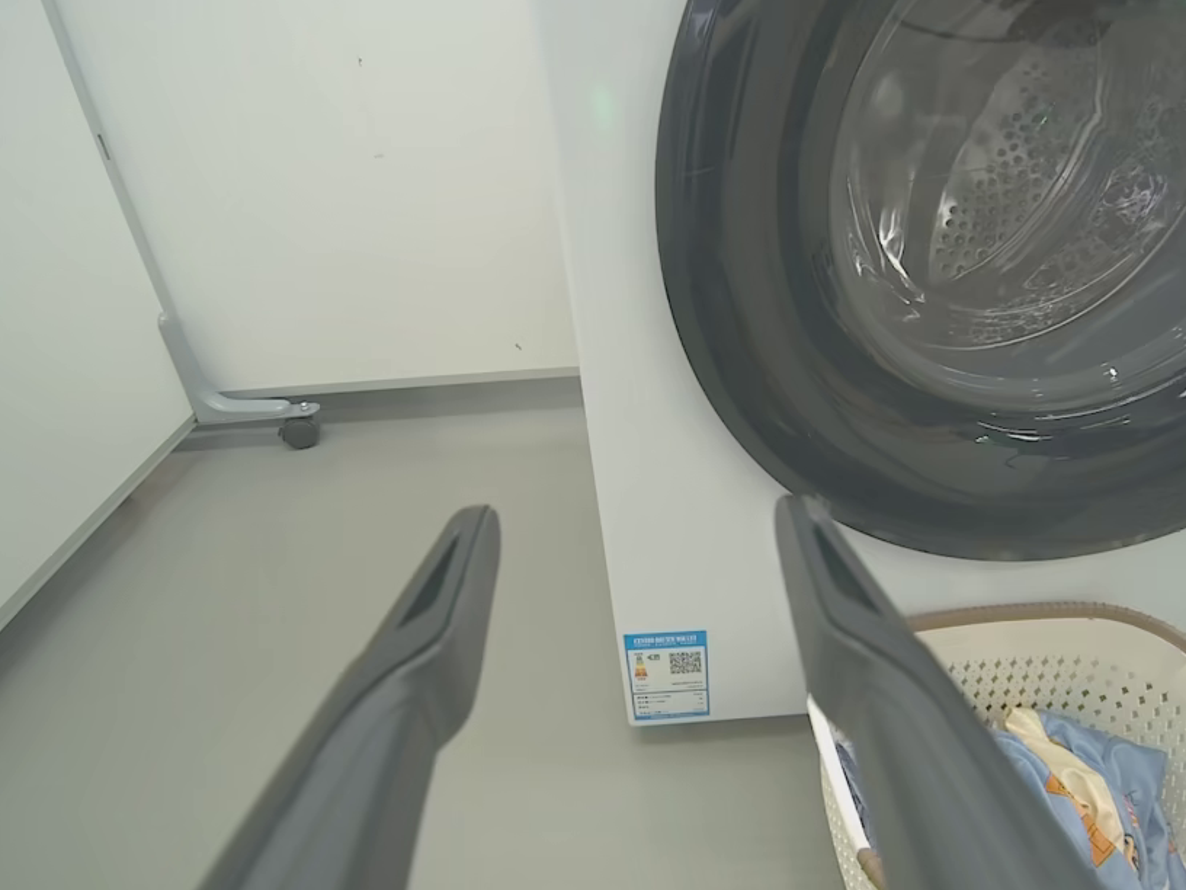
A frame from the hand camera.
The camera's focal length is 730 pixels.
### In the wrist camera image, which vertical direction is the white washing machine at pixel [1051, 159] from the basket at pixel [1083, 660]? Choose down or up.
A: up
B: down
A: up

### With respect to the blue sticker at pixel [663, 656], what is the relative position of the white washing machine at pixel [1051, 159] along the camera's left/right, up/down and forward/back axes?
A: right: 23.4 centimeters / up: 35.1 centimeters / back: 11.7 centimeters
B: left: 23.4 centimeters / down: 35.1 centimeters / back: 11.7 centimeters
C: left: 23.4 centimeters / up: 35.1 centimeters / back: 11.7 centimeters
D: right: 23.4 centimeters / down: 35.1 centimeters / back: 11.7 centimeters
A: right: 23.4 centimeters / up: 35.1 centimeters / back: 11.7 centimeters

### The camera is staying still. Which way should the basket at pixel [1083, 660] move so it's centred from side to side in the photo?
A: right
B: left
B: left

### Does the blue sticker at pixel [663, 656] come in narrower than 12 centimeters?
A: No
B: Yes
B: Yes

